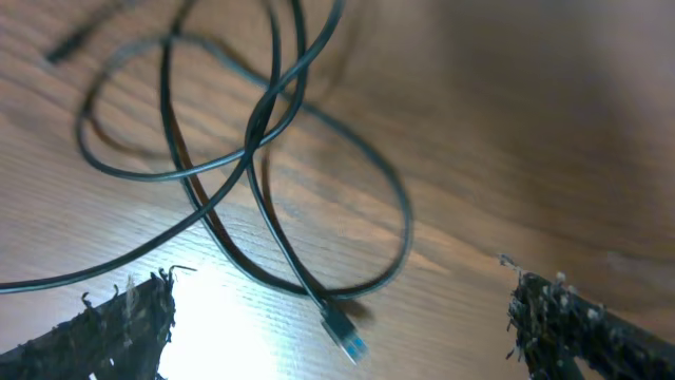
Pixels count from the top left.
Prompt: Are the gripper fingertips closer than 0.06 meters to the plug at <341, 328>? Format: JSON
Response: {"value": false}

